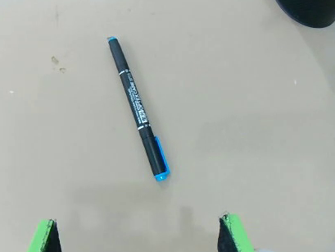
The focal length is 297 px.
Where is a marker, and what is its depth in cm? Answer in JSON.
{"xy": [137, 109], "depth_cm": 24.4}
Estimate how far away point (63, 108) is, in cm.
26.5
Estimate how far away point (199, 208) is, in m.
0.24
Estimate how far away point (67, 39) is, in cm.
27.3
